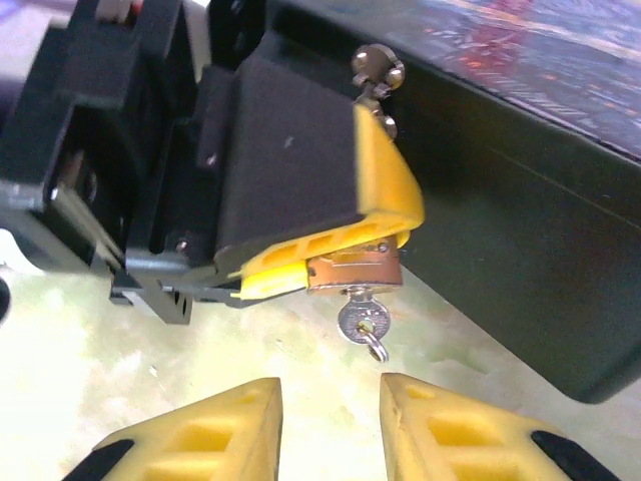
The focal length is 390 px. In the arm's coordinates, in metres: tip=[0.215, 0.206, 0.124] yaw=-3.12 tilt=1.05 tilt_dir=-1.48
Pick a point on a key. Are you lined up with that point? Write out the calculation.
Key: pixel (362, 323)
Where the gripper would land if lowered vertically: (364, 453)
Gap right in the picture ≈ 0.008 m
Gap up in the picture ≈ 0.027 m
Picture right, in the arm's axes = (cos(yaw), sin(yaw)) = (cos(-3.12), sin(-3.12)) = (-1.000, -0.022)
Picture up, in the arm's axes = (-sin(yaw), cos(yaw)) = (0.022, -1.000)
Move = gap right × picture right + gap up × picture up = 0.008 × (-1.000, -0.022) + 0.027 × (0.022, -1.000) = (-0.007, -0.027) m
Target = tip + move = (0.215, 0.206) + (-0.007, -0.027) = (0.208, 0.179) m
Distance to move = √((-0.007)² + (-0.027)²) = 0.028 m
Lined up (within 0.02 m)? 0.028 ≥ 0.02, so no
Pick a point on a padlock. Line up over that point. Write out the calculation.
Padlock: pixel (353, 271)
Where the gripper would land if lowered vertically: (364, 453)
Gap right in the picture ≈ 0.007 m (as if seen from straight overhead; perspective puts the point's pixel left of the landing spot)
Gap up in the picture ≈ 0.038 m
Picture right, in the arm's axes = (cos(yaw), sin(yaw)) = (cos(-3.12), sin(-3.12)) = (-1.000, -0.022)
Picture up, in the arm's axes = (-sin(yaw), cos(yaw)) = (0.022, -1.000)
Move = gap right × picture right + gap up × picture up = 0.007 × (-1.000, -0.022) + 0.038 × (0.022, -1.000) = (-0.006, -0.038) m
Target = tip + move = (0.215, 0.206) + (-0.006, -0.038) = (0.209, 0.168) m
Distance to move = √((-0.006)² + (-0.038)²) = 0.038 m
Lined up before moving (within 0.02 m)? 0.038 ≥ 0.02, so no
